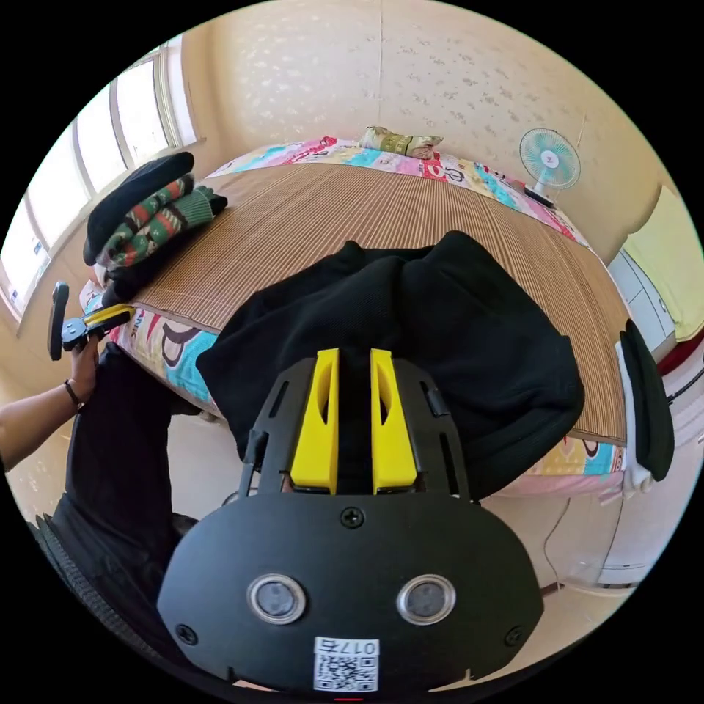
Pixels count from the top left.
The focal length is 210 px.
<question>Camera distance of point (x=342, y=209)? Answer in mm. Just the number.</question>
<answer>474</answer>
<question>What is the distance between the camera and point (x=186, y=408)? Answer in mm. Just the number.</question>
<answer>633</answer>
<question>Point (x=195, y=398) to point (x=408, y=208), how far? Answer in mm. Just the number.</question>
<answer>685</answer>
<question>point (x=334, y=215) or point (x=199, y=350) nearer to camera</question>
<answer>point (x=199, y=350)</answer>
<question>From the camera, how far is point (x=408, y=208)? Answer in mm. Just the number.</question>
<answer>485</answer>
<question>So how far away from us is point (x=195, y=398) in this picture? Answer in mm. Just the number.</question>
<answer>293</answer>
